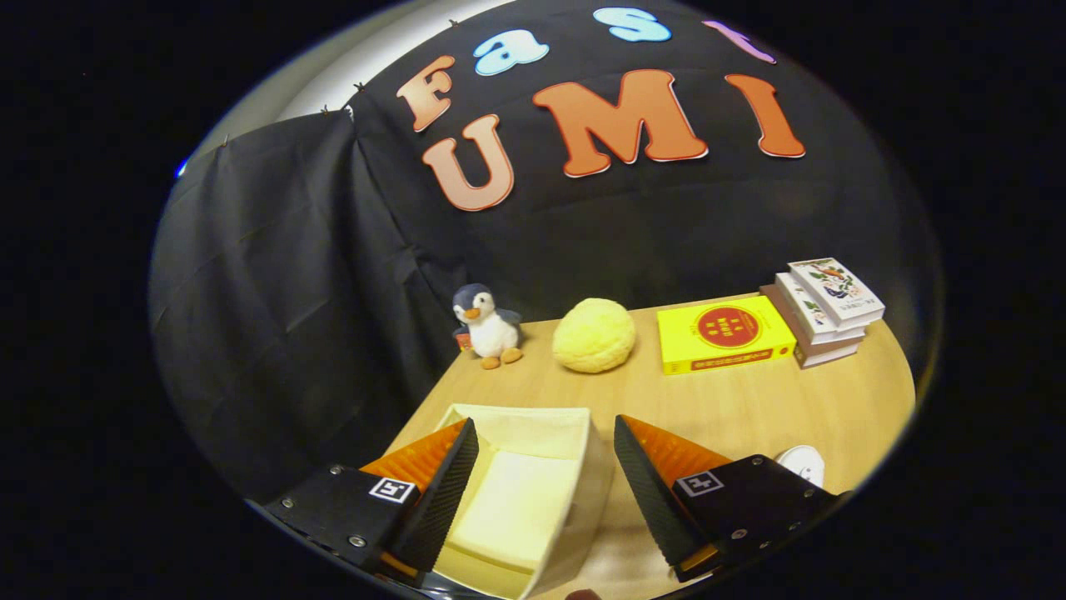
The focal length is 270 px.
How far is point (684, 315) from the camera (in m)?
0.517
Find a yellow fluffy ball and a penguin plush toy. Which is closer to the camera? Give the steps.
Yellow fluffy ball: at (594, 338), depth ≈ 46.6 cm
Penguin plush toy: at (490, 323), depth ≈ 61.9 cm
Depths: 46.6 < 61.9
Closer to the camera: yellow fluffy ball
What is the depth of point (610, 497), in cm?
27.4
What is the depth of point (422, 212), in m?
0.828
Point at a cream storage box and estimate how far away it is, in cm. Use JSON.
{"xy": [535, 497], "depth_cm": 30.5}
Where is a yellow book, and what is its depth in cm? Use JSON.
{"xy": [727, 334], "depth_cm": 41.6}
